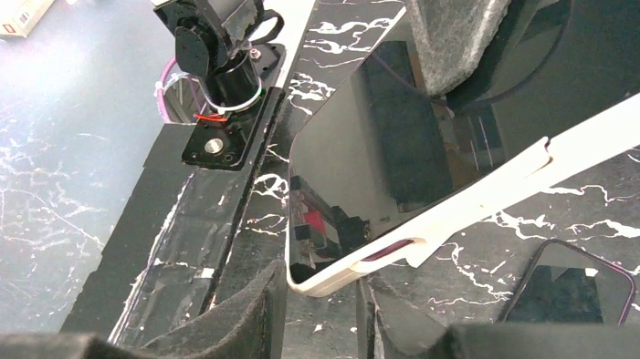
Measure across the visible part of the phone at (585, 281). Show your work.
Actual size ~ 8.6 cm
Edges: (520, 280), (634, 283)
Size in the image = sqrt((634 - 520)**2 + (283 - 280)**2) = 114 px
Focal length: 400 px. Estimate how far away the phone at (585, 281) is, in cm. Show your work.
Distance = focal length * actual size / size in the image = 400 * 8.6 / 114 = 30.2 cm
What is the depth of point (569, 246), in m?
0.326
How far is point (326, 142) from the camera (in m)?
0.143
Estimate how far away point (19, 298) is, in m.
0.364
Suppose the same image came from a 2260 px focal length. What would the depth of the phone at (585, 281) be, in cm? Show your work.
Distance = focal length * actual size / size in the image = 2260 * 8.6 / 114 = 170.5 cm
